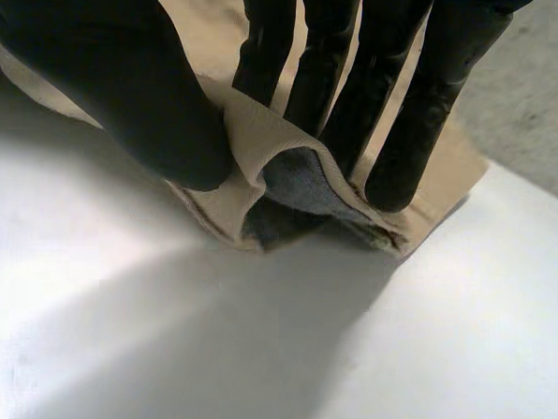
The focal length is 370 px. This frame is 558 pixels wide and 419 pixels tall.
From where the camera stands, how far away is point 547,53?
48.8 cm

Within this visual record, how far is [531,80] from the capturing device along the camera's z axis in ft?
1.660

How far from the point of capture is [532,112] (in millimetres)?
515

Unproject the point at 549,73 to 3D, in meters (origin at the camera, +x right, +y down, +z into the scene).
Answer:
(0.365, -0.184, 0.493)

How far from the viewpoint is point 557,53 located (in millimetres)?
483

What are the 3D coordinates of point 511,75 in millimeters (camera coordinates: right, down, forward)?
(330, -190, 517)

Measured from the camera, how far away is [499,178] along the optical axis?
502mm

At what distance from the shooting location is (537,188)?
52.2 cm

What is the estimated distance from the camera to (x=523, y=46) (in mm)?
500

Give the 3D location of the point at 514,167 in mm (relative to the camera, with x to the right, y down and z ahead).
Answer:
(350, -63, 546)

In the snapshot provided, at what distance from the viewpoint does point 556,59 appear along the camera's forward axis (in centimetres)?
48.5

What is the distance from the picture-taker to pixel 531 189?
511 mm
